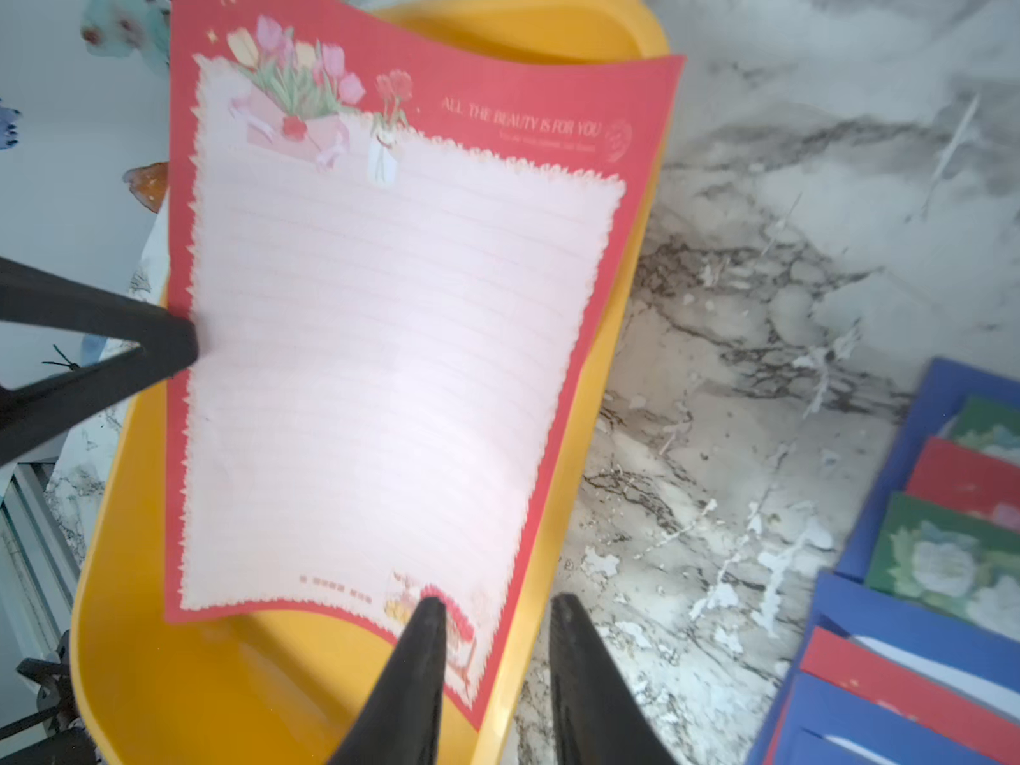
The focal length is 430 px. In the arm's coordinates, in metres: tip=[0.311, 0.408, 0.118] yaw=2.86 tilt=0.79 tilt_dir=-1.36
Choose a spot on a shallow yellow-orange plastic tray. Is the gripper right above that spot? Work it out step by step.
Shallow yellow-orange plastic tray: pixel (238, 689)
Spot straight below the gripper: (541, 587)
Error right in the picture ≈ -0.198 m
Error up in the picture ≈ -0.081 m
Picture right, in the arm's axes = (cos(yaw), sin(yaw)) = (cos(2.86), sin(2.86)) = (-0.961, 0.278)
Picture up, in the arm's axes = (-sin(yaw), cos(yaw)) = (-0.278, -0.961)
Move = error right × picture right + error up × picture up = -0.198 × (-0.961, 0.278) + (-0.081) × (-0.278, -0.961) = (0.213, 0.023) m
Goal = tip + move = (0.311, 0.408) + (0.213, 0.023) = (0.524, 0.431) m
Length of the move = √(0.213² + 0.023²) = 0.214 m
Lined up (within 0.02 m)? 0.214 ≥ 0.02, so no
